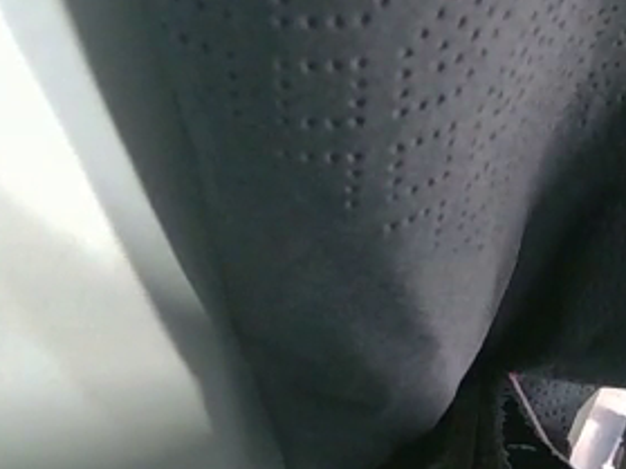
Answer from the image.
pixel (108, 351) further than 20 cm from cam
nope
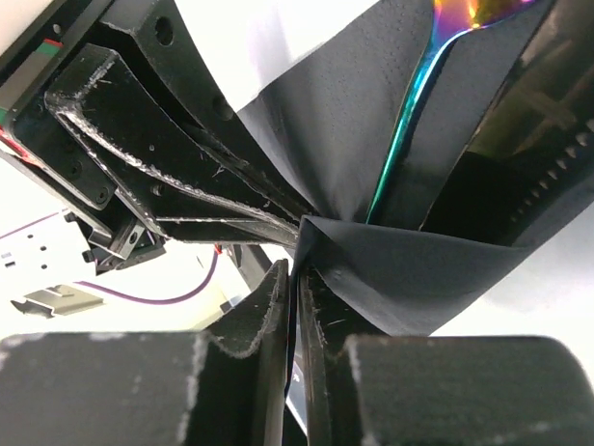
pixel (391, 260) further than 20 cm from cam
nope
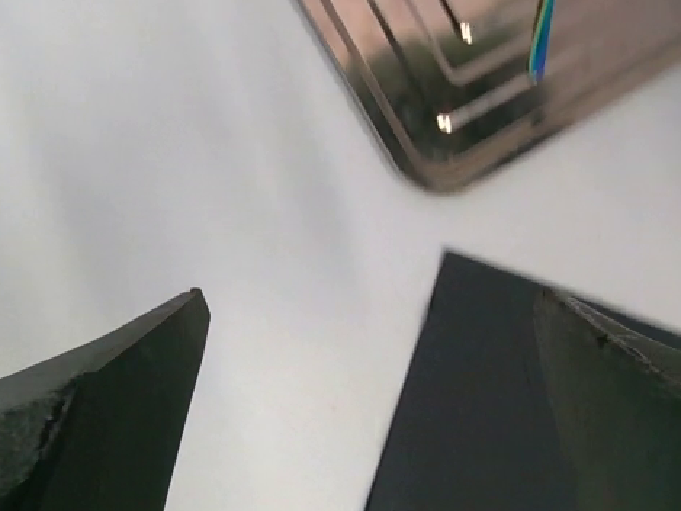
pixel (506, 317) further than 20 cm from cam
yep
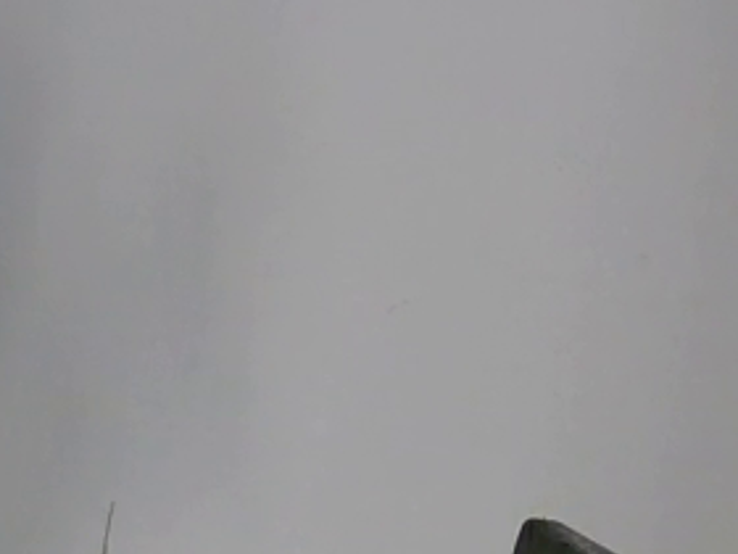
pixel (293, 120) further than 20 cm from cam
yep
